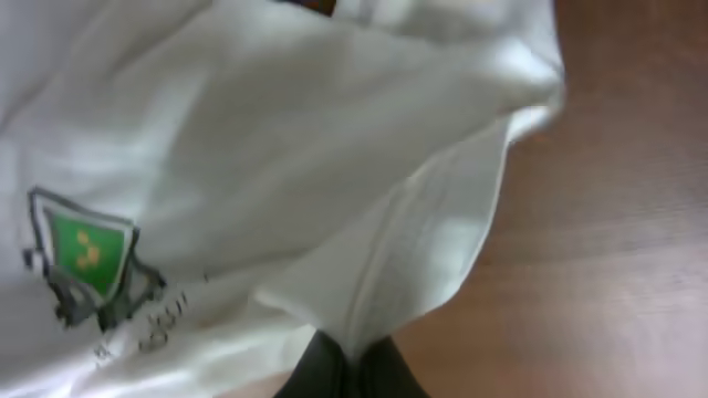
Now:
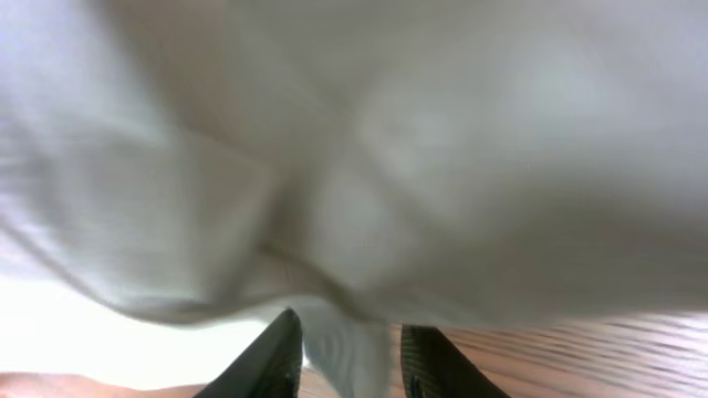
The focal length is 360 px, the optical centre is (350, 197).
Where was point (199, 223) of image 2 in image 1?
[310, 212]
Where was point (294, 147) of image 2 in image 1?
[370, 156]
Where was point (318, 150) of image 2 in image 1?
[382, 155]
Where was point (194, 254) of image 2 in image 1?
[304, 234]
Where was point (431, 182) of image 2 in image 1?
[437, 158]
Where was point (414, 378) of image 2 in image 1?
on the gripper
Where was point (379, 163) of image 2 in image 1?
[413, 154]
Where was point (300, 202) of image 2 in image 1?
[374, 183]
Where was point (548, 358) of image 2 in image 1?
[501, 228]
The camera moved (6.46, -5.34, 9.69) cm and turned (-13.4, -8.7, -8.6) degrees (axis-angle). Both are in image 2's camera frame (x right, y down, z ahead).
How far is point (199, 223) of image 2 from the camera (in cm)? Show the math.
In image 1: (310, 212)
Lens distortion: small
Corrected for the turn = (310, 212) rotated by (13.4, 8.7, 8.6) degrees = (369, 125)
Disparity in x = 369 - 199 = 170 px
Pixels from centre = 369 - 350 = 19 px
Depth = (focal length * move right - pixels from centre * move ahead) / disparity = (360 * 6.46 - 19 * 9.69) / 170 = (2325.6 - 184.11) / 170 = 2141.49 / 170 = 12.6 cm
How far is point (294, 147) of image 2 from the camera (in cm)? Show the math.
In image 1: (370, 156)
Lens distortion: small
Corrected for the turn = (370, 156) rotated by (13.4, 8.7, 8.6) degrees = (442, 73)
Disparity in x = 442 - 294 = 148 px
Pixels from centre = 442 - 350 = 92 px
Depth = (focal length * move right - pixels from centre * move ahead) / disparity = (360 * 6.46 - 92 * 9.69) / 148 = (2325.6 - 891.48) / 148 = 1434.12 / 148 = 9.7 cm
